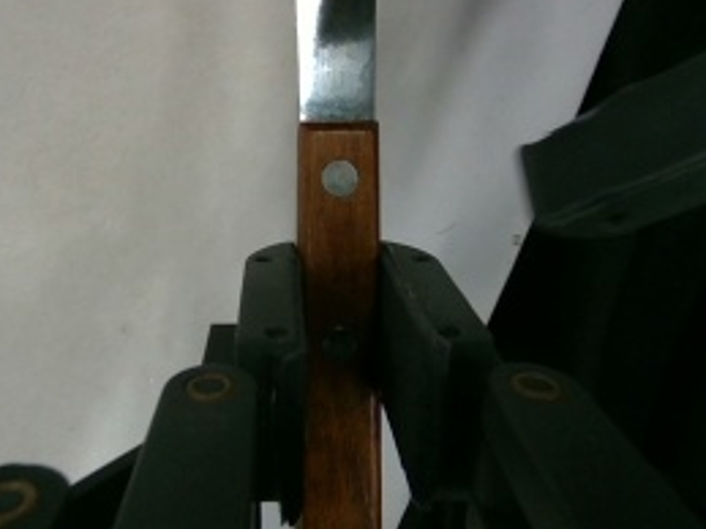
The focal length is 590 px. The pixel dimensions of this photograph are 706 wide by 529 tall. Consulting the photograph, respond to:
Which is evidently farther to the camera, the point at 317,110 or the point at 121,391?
the point at 121,391

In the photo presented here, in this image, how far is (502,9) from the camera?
0.162 meters

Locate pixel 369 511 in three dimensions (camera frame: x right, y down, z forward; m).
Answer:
(0.002, 0.037, 0.090)

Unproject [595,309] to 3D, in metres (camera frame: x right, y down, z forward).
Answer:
(0.090, 0.017, 0.233)

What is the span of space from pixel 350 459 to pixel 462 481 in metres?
0.023

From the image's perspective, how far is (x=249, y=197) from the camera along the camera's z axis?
0.469ft

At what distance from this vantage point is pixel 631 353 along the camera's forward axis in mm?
236

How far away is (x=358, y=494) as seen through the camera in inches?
3.53

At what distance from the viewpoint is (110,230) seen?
0.434 feet

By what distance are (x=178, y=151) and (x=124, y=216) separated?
0.066 feet

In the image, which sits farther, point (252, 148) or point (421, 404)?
point (252, 148)

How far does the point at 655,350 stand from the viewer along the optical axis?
0.237 meters

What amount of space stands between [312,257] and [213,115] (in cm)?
6.7

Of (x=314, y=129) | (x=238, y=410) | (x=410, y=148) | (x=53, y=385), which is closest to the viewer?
(x=238, y=410)

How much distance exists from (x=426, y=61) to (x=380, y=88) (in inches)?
0.59

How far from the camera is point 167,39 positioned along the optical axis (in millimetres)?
134

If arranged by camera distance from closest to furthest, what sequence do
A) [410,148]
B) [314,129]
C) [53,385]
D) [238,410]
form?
[238,410] → [314,129] → [53,385] → [410,148]

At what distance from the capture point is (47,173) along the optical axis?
12.7 cm

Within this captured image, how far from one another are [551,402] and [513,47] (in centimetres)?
12.5

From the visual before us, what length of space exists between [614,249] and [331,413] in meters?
0.180

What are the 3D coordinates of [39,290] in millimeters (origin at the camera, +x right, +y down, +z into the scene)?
(-72, 6, 128)

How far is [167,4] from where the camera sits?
0.133 metres

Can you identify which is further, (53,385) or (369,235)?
(53,385)
